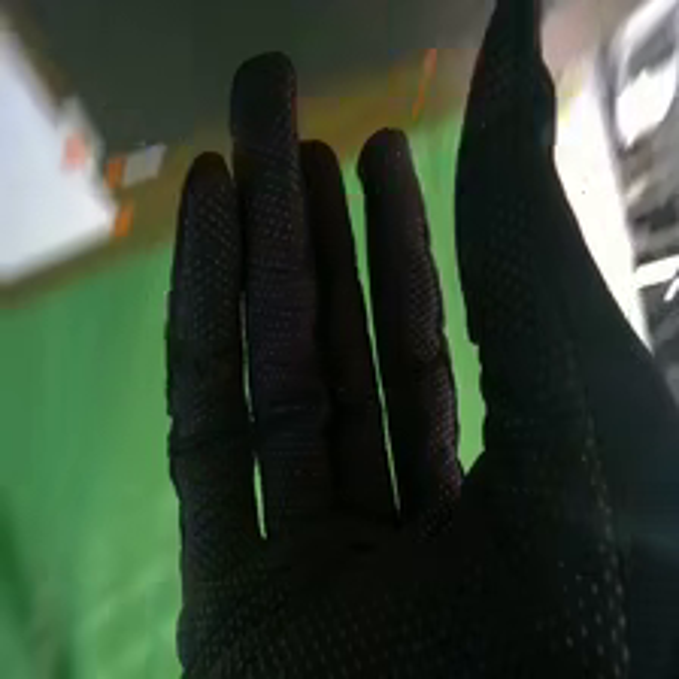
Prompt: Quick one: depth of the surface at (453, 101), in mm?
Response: approximately 404 millimeters

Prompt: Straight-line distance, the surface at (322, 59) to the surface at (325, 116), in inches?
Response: approximately 2.4 inches

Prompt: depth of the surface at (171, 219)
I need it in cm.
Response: approximately 31.1 centimeters

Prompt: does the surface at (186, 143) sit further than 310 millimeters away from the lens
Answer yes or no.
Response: no

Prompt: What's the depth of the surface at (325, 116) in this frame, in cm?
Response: approximately 30.1 centimeters

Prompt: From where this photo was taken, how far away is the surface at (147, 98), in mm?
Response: approximately 190 millimeters

